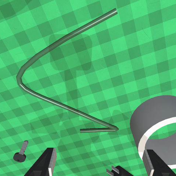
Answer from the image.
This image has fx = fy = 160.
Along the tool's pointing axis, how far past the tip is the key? 9.7 centimetres
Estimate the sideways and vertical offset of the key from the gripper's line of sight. Left 12.8 centimetres, down 11.9 centimetres
